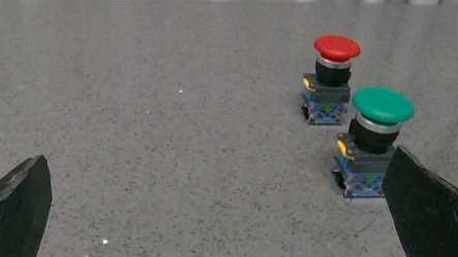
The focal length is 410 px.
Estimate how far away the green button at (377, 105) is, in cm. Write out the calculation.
Actual size ≈ 3.7 cm
Edges: (355, 105), (413, 105)
Size in pixels = 413 - 355 = 58 px
Distance from the camera = focal length * actual size / size in pixels = 410 * 3.7 / 58 = 26.2 cm
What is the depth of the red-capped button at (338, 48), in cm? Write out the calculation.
Actual size ≈ 3.5 cm
Edges: (316, 48), (359, 48)
Size in pixels = 359 - 316 = 43 px
Distance from the camera = focal length * actual size / size in pixels = 410 * 3.5 / 43 = 33.4 cm
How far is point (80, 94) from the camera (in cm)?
42.1
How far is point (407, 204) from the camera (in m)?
0.09
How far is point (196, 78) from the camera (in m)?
0.45
